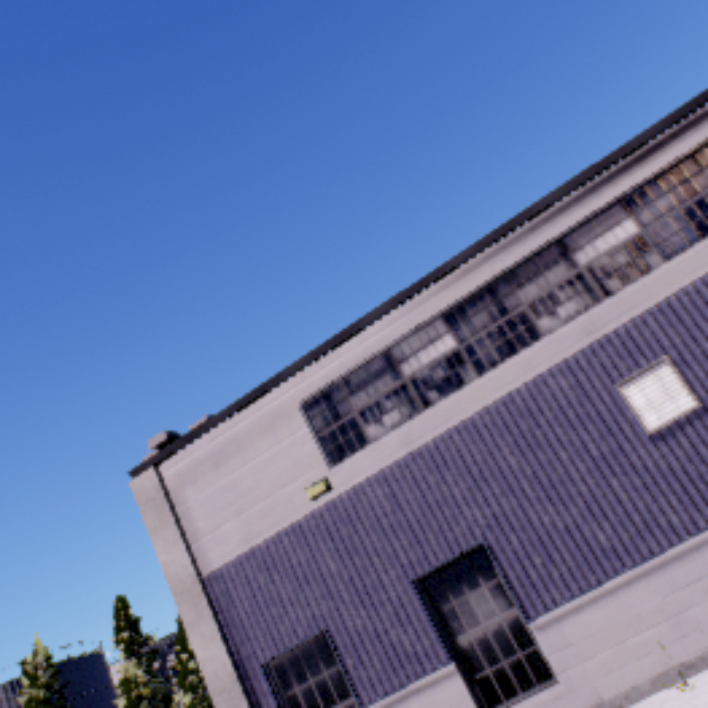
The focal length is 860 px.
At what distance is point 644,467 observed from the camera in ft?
49.0

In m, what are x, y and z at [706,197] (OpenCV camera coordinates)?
(6.13, -2.79, 15.14)

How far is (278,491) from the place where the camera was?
17.5m

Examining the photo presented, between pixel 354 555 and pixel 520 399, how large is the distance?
170 inches

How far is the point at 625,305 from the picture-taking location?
1533 cm

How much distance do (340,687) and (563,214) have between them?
31.8 feet

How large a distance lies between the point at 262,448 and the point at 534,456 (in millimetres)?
5454

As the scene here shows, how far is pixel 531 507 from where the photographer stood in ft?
51.1

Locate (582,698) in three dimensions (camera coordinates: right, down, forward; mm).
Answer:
(3695, 5540, 14949)

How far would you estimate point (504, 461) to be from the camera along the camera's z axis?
1584cm

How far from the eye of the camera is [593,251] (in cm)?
1578

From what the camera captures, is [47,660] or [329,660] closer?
[329,660]

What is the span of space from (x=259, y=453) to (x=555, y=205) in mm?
7605

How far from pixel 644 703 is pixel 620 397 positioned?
4771 millimetres

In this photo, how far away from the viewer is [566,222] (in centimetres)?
1588

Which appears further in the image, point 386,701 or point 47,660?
point 47,660

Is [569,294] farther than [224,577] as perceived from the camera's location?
No

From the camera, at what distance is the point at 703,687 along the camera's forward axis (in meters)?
13.2

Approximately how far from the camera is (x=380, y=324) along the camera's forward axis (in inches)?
671

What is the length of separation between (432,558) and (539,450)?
109 inches

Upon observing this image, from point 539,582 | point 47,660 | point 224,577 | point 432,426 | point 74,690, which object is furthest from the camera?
point 74,690

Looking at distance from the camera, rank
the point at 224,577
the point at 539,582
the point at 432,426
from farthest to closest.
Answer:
1. the point at 224,577
2. the point at 432,426
3. the point at 539,582

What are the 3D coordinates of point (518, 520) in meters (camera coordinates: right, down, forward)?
(2.84, 2.84, 15.64)
